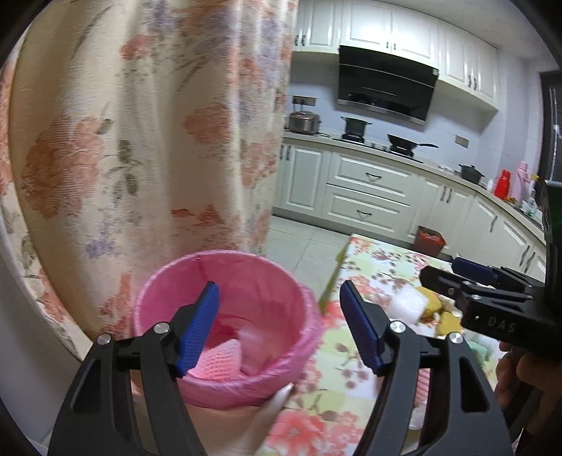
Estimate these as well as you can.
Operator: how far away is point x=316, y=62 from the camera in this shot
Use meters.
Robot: 1.723
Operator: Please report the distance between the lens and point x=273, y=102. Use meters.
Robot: 0.489
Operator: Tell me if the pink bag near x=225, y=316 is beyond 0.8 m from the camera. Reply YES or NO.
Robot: NO
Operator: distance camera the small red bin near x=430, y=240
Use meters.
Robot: 1.378
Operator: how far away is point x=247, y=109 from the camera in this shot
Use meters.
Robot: 0.393
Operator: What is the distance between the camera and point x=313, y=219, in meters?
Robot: 1.928
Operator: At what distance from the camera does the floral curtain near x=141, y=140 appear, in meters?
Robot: 0.215
